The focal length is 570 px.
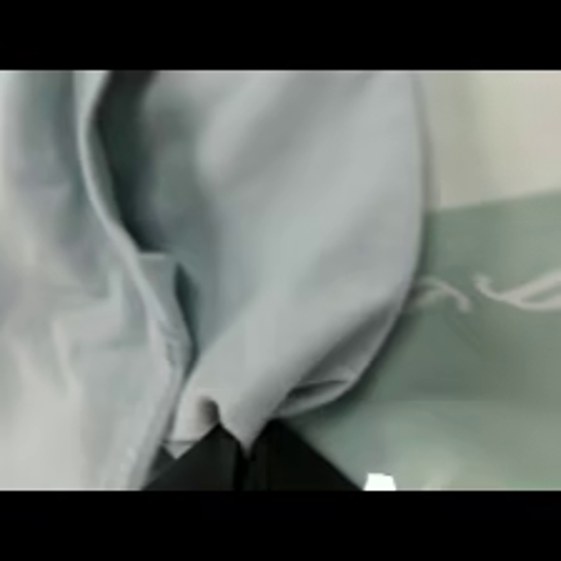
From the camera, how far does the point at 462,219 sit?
130 millimetres

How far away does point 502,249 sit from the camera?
0.127 meters

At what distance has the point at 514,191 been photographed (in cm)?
12.1

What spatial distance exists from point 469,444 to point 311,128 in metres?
0.087

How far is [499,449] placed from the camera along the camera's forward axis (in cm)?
13.8

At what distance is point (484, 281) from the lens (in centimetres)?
13.1

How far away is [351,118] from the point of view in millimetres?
136

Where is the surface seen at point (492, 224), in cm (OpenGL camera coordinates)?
(5.4, 1.9, -12.6)

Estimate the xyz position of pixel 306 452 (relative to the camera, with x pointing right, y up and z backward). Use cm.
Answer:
(1.7, -3.8, -15.6)

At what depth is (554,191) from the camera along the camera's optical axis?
116mm

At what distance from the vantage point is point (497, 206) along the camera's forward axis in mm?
124

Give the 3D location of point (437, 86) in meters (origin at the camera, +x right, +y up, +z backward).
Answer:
(0.041, 0.048, -0.123)

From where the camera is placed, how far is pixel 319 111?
139 millimetres
